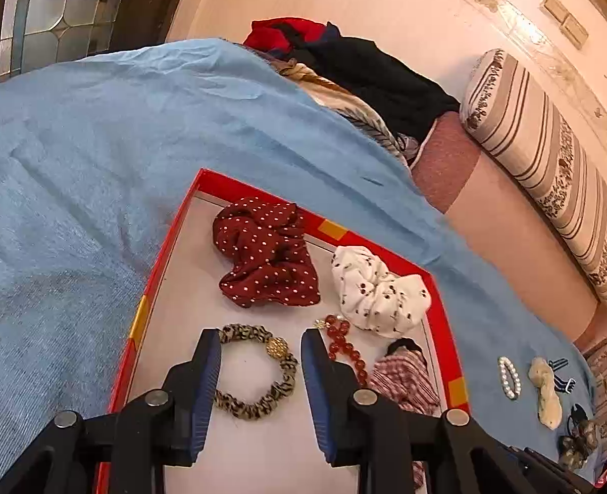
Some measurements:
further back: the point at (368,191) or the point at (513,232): The point at (513,232)
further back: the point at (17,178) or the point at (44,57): The point at (44,57)
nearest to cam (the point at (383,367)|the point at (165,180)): The point at (383,367)
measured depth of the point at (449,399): 239 mm
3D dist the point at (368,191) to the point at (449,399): 303 mm
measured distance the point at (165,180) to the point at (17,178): 130 mm
